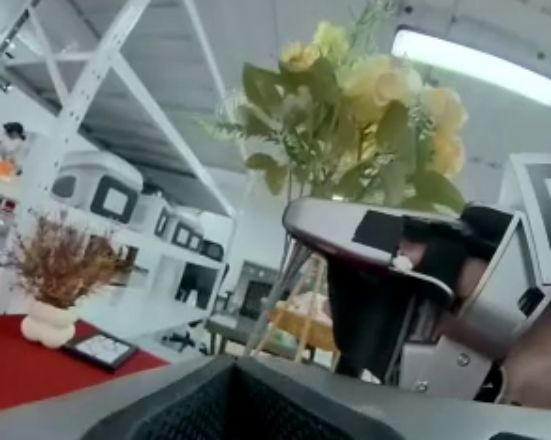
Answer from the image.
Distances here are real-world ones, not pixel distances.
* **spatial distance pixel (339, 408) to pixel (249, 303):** 270.1 cm
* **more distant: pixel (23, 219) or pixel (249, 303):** pixel (249, 303)
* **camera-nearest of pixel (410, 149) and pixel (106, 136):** pixel (410, 149)
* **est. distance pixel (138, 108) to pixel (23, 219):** 53.6 cm
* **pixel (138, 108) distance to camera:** 81.7 cm
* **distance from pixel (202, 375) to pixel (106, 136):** 140.9 cm
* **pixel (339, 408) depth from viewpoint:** 7.1 cm
